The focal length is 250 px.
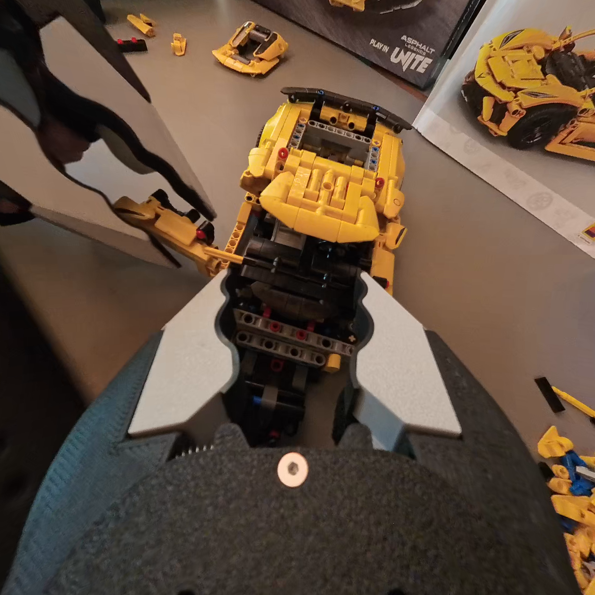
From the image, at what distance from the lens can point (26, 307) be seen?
0.16 metres

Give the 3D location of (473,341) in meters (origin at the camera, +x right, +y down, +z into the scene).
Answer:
(0.141, 0.035, 0.200)

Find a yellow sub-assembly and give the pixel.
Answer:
[251, 48]

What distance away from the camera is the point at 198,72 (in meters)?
0.30

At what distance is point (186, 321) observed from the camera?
9.4 cm

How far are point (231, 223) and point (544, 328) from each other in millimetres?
285

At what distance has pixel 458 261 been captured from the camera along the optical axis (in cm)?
23.5

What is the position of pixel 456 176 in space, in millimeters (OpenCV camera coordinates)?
(187, -142, 293)

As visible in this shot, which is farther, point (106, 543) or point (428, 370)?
point (428, 370)

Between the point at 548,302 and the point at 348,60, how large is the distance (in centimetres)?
42.4

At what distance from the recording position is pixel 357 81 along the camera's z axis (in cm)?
35.6

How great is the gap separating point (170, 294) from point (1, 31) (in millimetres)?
134

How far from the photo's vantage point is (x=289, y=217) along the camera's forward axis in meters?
0.14

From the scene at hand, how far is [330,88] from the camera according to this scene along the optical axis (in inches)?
13.25

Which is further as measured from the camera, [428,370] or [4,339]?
[4,339]

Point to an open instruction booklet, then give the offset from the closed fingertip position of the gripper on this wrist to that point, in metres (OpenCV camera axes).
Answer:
(515, 112), offset (0.224, -0.174, 0.103)

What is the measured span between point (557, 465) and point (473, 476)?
0.617 feet

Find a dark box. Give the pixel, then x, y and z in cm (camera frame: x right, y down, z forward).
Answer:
(386,35), at (12.5, -36.8, 35.1)

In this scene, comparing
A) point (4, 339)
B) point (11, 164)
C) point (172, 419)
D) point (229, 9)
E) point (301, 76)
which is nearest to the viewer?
point (172, 419)

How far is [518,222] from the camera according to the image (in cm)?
27.4
